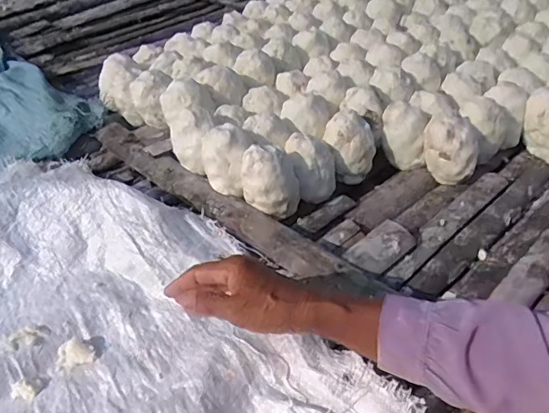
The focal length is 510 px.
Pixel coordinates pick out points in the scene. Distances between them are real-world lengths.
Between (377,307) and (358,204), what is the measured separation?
345 mm

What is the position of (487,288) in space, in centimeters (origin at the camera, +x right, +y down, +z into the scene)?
(26.0, 10.0, 63.1)

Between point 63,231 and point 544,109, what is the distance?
0.75 meters

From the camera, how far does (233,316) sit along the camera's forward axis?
1.517ft

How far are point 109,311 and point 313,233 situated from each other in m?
0.29

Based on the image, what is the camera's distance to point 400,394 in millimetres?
495

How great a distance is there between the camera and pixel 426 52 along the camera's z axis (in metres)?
0.89

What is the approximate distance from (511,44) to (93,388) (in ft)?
2.91

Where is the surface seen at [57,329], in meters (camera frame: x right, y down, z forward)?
(-0.263, 0.149, 0.622)

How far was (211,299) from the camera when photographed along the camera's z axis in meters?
0.48

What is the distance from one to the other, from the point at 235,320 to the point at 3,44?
3.247 feet

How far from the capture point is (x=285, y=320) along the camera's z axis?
1.491 feet

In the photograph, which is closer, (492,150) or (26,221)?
(26,221)

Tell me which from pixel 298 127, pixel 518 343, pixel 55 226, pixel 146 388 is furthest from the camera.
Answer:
pixel 298 127

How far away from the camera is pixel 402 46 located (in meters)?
0.93

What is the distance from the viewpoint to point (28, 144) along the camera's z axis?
868mm

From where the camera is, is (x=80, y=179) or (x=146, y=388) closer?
(x=146, y=388)

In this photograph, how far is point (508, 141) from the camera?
0.82m

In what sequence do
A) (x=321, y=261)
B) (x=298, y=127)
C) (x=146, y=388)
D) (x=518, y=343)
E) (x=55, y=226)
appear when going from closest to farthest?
(x=518, y=343)
(x=146, y=388)
(x=321, y=261)
(x=55, y=226)
(x=298, y=127)

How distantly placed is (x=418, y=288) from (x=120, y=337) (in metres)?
0.37

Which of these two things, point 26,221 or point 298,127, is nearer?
point 26,221

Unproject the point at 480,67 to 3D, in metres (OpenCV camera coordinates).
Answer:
(0.362, -0.245, 0.883)

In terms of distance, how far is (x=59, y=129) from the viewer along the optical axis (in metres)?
0.88
